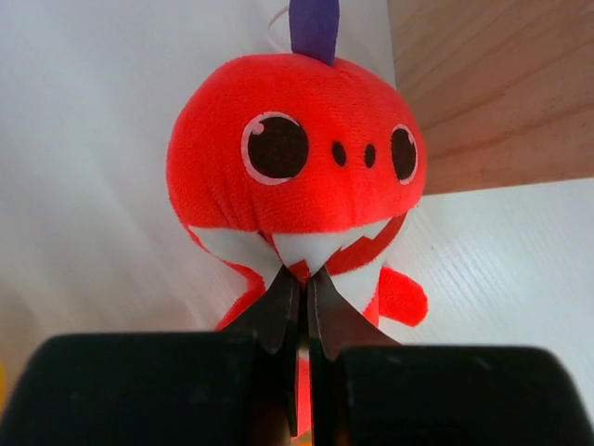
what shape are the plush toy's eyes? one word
round
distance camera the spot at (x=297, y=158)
115 mm
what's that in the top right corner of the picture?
It's a brown wooden piece with visible grain.
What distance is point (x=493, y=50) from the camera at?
143 mm
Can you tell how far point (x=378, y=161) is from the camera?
130 mm
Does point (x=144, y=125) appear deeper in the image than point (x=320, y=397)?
Yes
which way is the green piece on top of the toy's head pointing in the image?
it's purple, not green; points up
